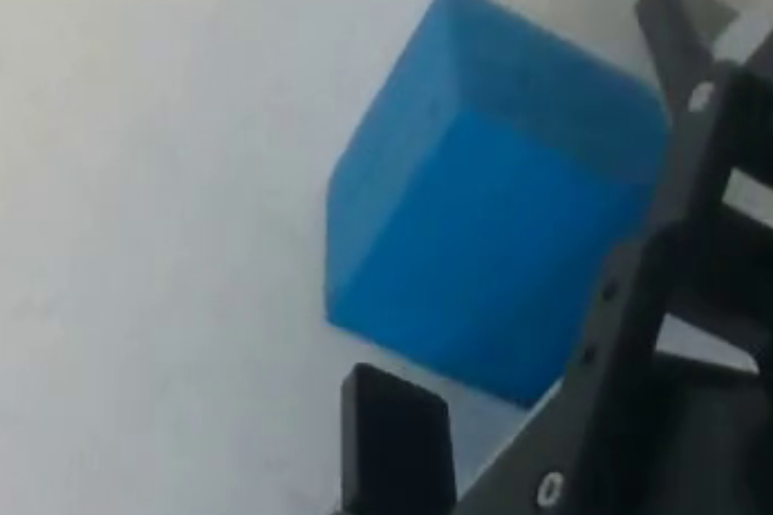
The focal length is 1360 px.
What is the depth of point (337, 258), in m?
0.250
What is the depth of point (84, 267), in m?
0.299
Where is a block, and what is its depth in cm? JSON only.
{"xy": [500, 162], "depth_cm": 22.2}
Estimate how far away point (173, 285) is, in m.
0.301
